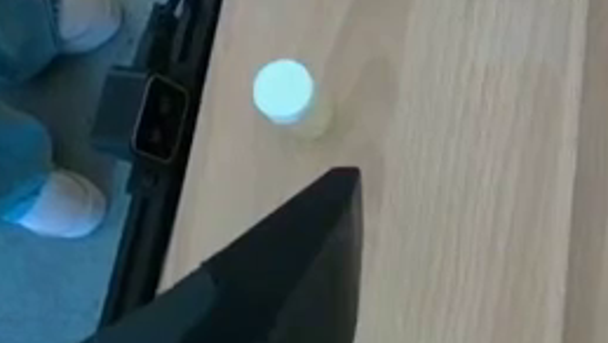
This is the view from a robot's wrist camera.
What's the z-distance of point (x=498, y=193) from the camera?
0.367 m.
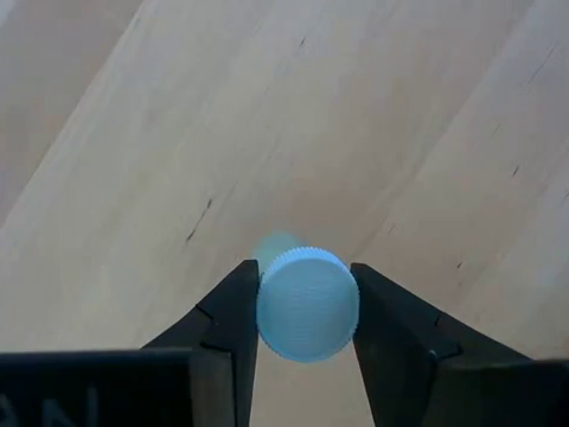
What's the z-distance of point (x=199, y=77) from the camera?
0.166 m.
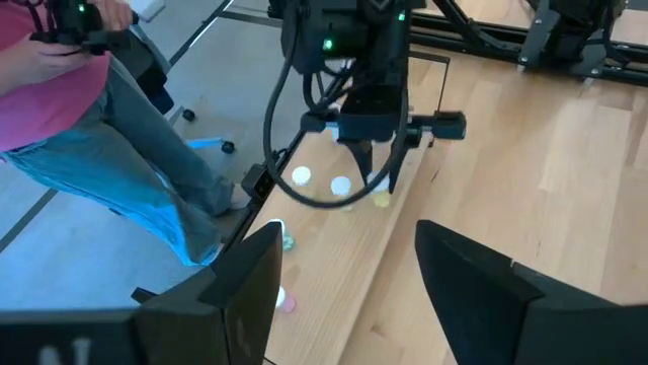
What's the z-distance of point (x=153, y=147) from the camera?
1.047 m.
